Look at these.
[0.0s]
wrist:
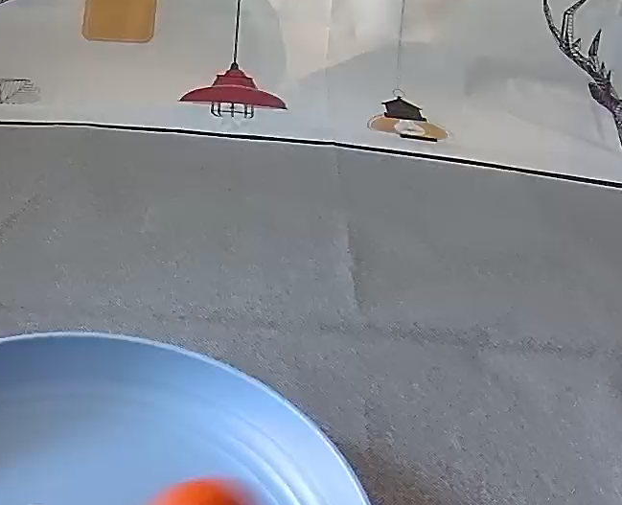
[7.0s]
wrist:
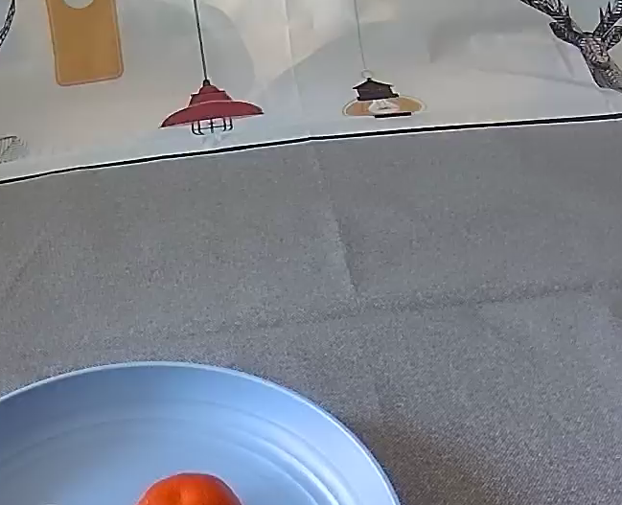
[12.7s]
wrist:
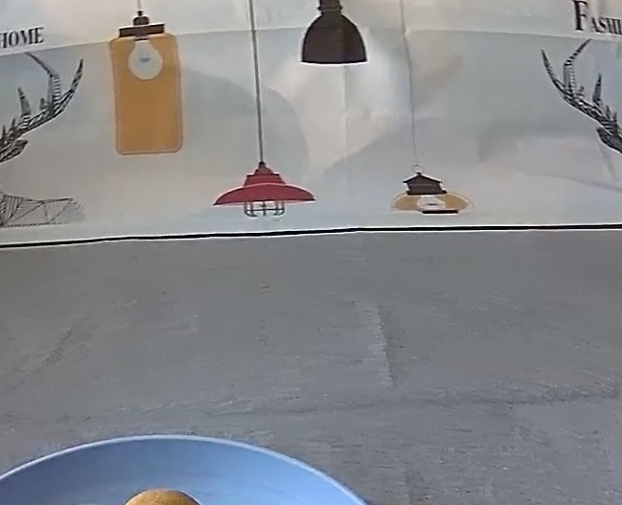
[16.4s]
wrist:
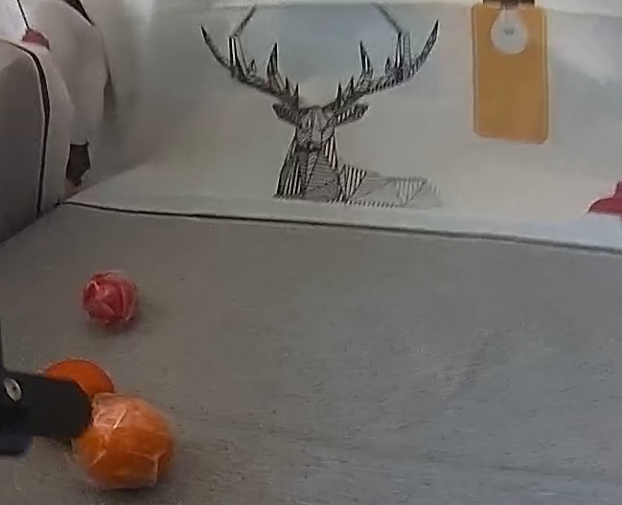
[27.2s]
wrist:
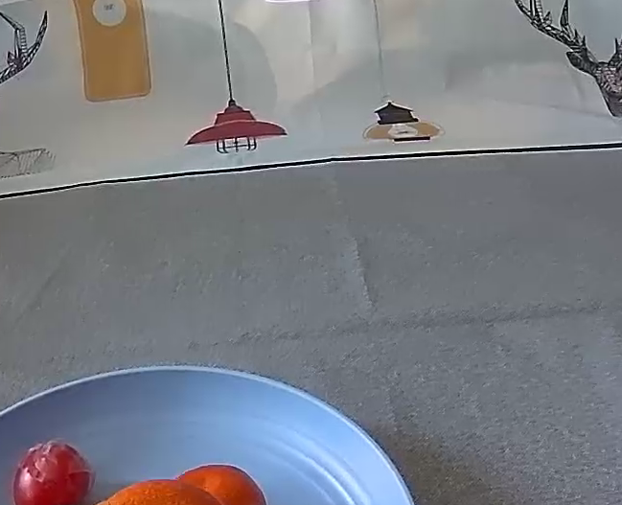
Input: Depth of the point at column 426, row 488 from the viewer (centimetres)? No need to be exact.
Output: 28 cm.
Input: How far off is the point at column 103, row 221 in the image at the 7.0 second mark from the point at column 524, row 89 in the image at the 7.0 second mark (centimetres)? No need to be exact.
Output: 36 cm.
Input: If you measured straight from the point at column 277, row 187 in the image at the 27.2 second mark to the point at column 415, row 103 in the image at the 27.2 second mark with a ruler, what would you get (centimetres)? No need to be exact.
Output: 18 cm.
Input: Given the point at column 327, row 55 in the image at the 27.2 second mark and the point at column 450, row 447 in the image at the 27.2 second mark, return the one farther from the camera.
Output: The point at column 327, row 55 in the image at the 27.2 second mark.
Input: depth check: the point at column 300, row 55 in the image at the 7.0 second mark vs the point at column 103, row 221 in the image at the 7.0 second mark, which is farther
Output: The point at column 300, row 55 in the image at the 7.0 second mark.
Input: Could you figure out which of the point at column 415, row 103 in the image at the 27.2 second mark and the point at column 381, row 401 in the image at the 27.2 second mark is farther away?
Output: The point at column 415, row 103 in the image at the 27.2 second mark.
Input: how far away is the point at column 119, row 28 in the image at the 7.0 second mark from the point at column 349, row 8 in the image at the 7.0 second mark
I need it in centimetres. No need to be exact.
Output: 20 cm.
